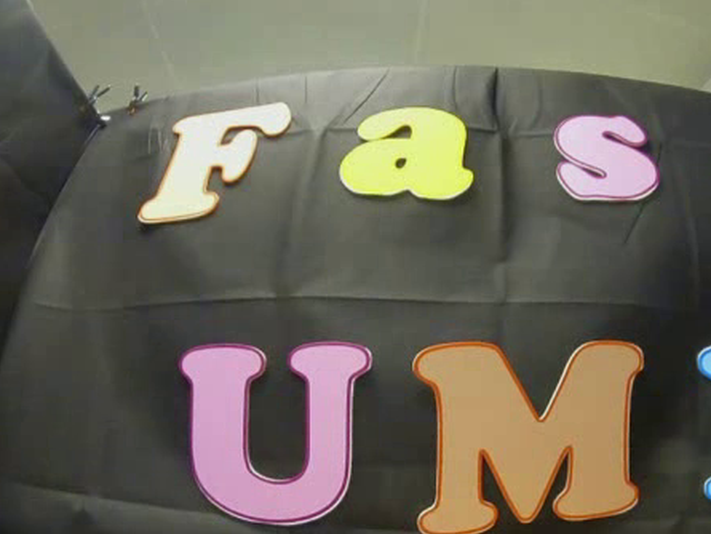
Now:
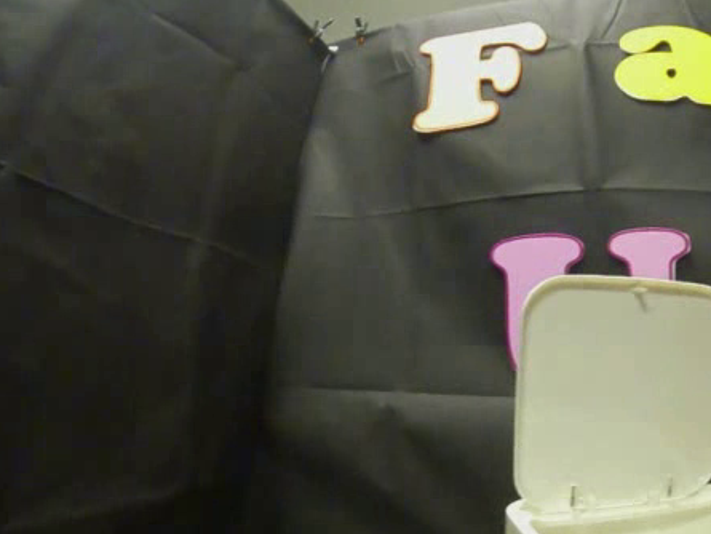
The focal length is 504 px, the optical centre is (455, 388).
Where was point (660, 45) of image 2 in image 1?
[400, 130]
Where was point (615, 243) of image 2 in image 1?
[296, 358]
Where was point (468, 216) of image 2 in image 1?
[167, 319]
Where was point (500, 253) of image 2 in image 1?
[189, 362]
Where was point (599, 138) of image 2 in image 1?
[304, 239]
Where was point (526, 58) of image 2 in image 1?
[263, 143]
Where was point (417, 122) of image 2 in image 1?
[143, 211]
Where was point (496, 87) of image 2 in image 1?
[224, 175]
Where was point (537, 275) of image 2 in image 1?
[219, 389]
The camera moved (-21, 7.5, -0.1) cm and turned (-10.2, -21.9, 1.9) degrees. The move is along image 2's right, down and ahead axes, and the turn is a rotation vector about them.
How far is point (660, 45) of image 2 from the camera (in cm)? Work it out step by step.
Match in image 1: (400, 130)
Lens distortion: too large to triangulate
Depth: about 66.5 cm
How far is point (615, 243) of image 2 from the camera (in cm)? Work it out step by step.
Match in image 1: (296, 358)
Lens distortion: too large to triangulate
Depth: about 72.8 cm
